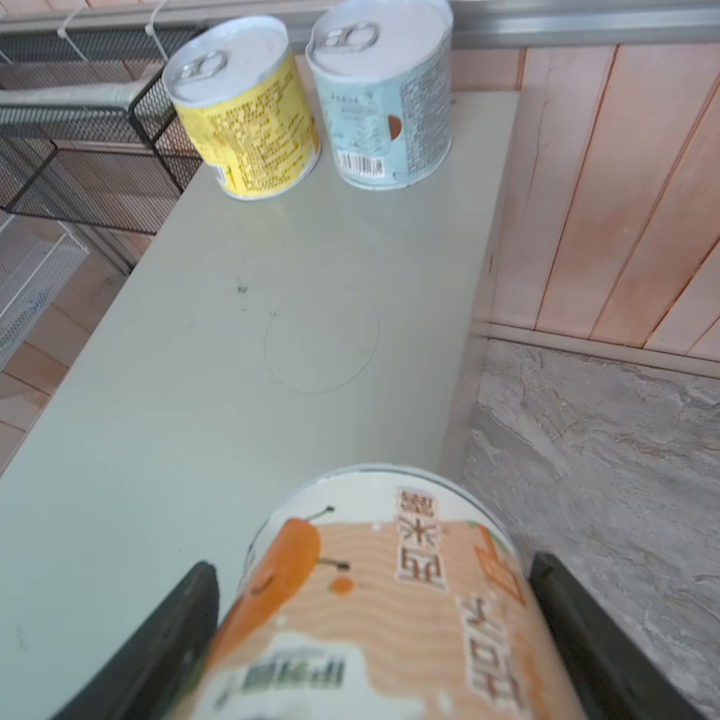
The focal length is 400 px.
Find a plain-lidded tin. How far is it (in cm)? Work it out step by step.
Pixel: (381, 43)
Opposite edges: (318, 94), (450, 94)
Apparent size = 450 - 318 = 132 px
Physical size ~ 6.8 cm
Depth = focal length * physical size / apparent size = 400 * 6.8 / 132 = 20.6 cm
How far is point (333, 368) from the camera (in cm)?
19.3
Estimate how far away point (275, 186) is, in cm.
25.3
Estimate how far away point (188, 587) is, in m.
0.08
